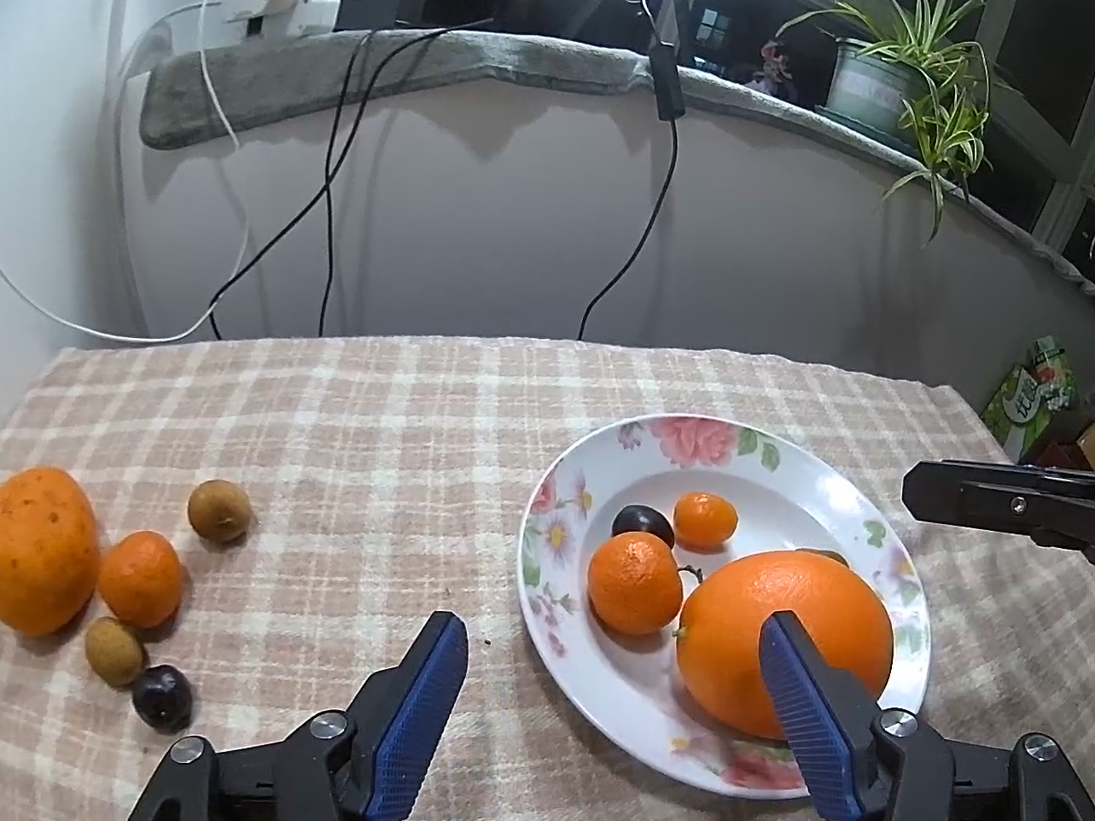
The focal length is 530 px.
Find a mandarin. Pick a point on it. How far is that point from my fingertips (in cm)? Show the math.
Where the fingertips would meet: at (614, 620), depth ≈ 13.1 cm
Mandarin: at (635, 582), depth ≈ 17.6 cm
Forward = object depth - fingertip depth = 17.6 - 13.1 = 4.5 cm
Right of the fingertips ≈ 0.7 cm
Down from the fingertips ≈ -0.1 cm
Straight-line distance = sqrt(forward^2 + right^2 + down^2) = sqrt(4.5^2 + 0.7^2 + (-0.1)^2) = 4.6 cm
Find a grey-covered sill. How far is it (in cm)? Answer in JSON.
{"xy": [452, 64], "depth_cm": 28.5}
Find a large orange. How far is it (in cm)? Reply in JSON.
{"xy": [732, 634], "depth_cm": 15.0}
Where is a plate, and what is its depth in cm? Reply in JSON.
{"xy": [804, 462], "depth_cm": 25.7}
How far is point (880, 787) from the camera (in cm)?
6.3
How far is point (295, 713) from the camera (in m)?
0.15
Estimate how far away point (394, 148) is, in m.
0.33
